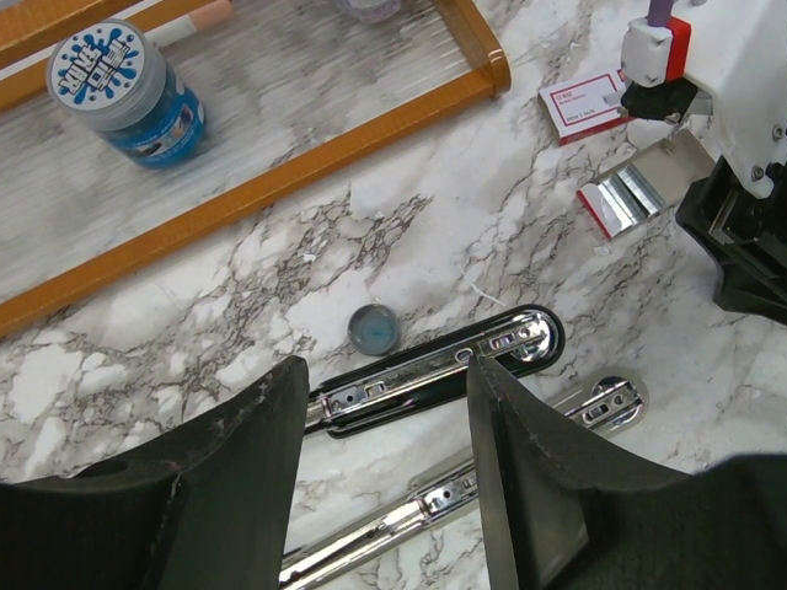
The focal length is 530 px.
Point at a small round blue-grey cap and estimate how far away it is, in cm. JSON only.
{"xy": [375, 327], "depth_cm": 33.2}
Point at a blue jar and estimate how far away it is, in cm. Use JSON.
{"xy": [128, 92], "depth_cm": 30.1}
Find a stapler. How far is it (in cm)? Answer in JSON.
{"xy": [443, 364], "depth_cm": 31.2}
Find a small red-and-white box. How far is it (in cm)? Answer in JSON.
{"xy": [584, 103], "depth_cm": 35.3}
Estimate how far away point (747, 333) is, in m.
0.321
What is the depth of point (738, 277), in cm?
27.0
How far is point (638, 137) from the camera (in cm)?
35.5
